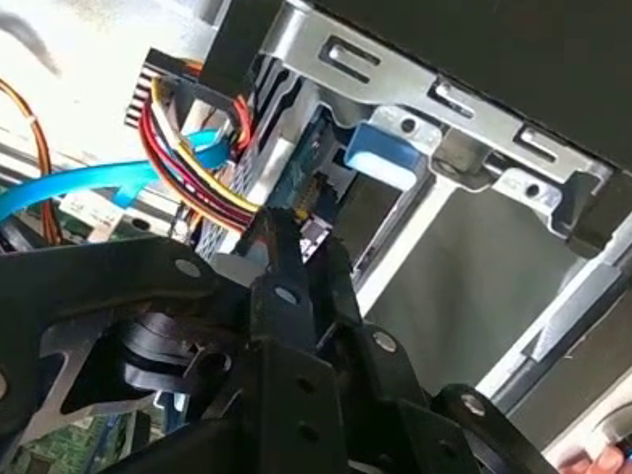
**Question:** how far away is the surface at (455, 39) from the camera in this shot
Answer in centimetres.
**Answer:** 12.6 centimetres from the camera.

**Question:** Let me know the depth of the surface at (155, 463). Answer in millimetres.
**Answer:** That's 71 millimetres.

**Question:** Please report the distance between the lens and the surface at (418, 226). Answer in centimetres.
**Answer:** It's about 16.7 centimetres away.

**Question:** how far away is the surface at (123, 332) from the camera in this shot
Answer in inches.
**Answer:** 4.1 inches, roughly.

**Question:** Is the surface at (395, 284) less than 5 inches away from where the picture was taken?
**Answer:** no

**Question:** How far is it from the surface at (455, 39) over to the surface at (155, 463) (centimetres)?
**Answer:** It's about 9.5 centimetres.

